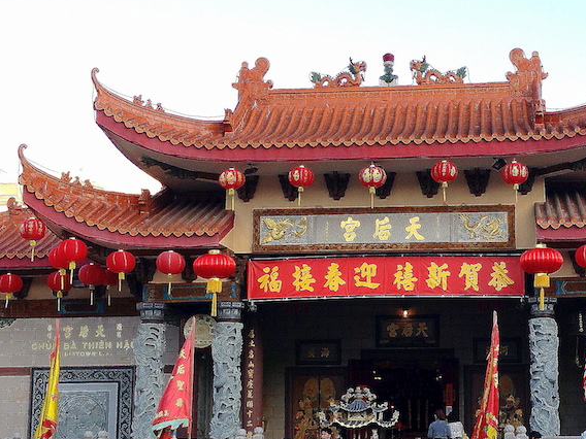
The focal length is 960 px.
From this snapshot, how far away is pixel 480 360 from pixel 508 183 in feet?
15.9

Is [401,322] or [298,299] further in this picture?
[401,322]

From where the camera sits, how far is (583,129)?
16.6m

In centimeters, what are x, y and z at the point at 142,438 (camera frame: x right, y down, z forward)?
(-267, 392, 1735)

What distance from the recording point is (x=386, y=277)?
17.5 metres

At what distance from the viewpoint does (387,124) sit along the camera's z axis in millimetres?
19171

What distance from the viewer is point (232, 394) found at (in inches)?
683

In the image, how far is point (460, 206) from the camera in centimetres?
1793

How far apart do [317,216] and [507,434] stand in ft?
17.5

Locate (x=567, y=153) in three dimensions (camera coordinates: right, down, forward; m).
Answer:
(4.98, -1.22, 17.18)

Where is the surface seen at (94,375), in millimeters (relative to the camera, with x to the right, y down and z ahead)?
(-3982, 3152, 19699)

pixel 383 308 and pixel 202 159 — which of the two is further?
pixel 383 308

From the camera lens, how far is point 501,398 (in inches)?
796

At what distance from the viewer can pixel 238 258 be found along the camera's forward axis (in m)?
18.1

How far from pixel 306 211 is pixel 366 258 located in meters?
1.53

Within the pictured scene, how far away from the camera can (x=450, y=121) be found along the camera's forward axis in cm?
1914

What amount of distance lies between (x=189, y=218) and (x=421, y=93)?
5521mm

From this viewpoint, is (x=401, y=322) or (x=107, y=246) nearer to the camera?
(x=107, y=246)

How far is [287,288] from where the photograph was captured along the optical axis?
58.7ft

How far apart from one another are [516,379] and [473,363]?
3.31 ft

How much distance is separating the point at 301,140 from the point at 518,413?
24.7ft
